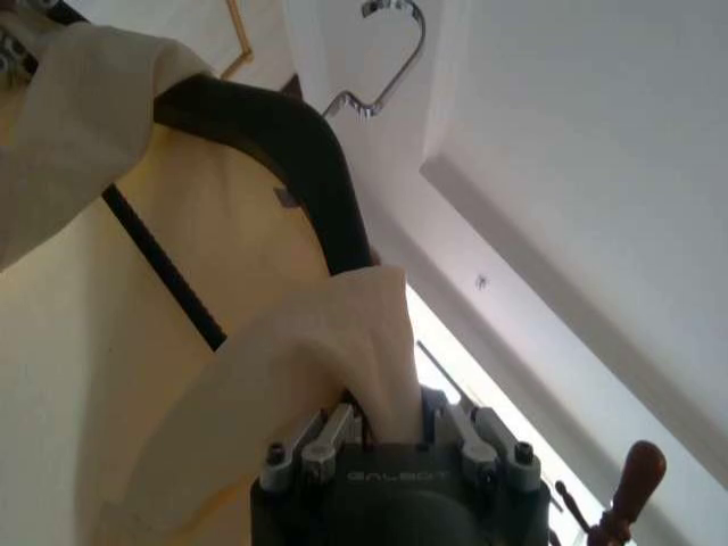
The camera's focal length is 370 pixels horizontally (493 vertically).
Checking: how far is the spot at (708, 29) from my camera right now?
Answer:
1169 mm
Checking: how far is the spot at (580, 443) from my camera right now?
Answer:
3106 mm
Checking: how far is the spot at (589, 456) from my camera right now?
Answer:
3099 mm
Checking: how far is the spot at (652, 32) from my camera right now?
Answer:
1272 mm
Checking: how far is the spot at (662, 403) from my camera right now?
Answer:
2246 mm
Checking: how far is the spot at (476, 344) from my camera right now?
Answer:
3320 mm
